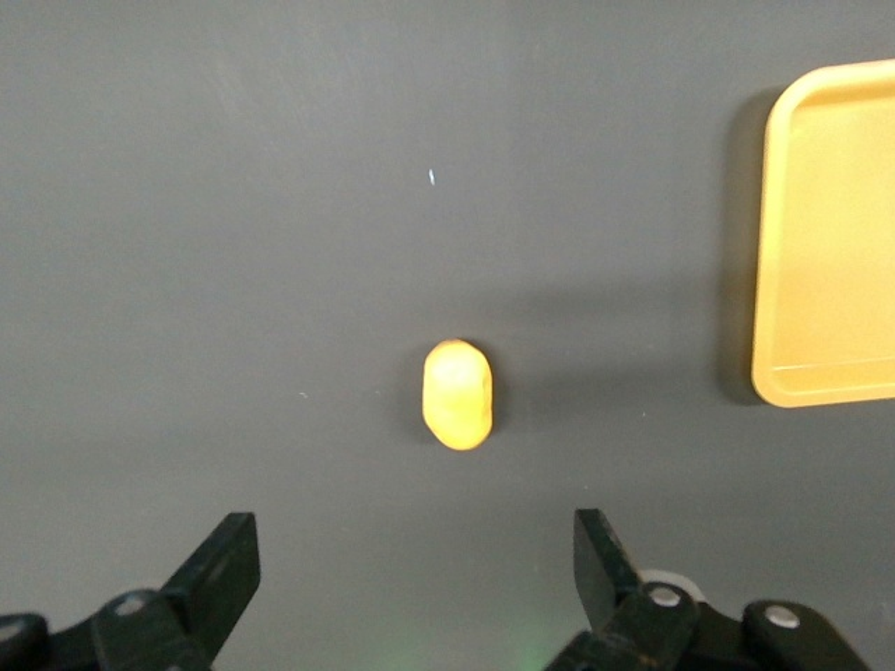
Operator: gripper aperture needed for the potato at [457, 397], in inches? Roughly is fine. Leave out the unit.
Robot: 2
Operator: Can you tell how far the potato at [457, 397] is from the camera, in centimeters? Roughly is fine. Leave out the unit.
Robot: 43
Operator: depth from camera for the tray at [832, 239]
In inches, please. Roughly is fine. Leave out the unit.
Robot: 17
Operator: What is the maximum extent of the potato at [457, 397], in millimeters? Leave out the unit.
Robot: 92
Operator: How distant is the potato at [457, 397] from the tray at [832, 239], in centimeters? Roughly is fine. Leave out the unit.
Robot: 33
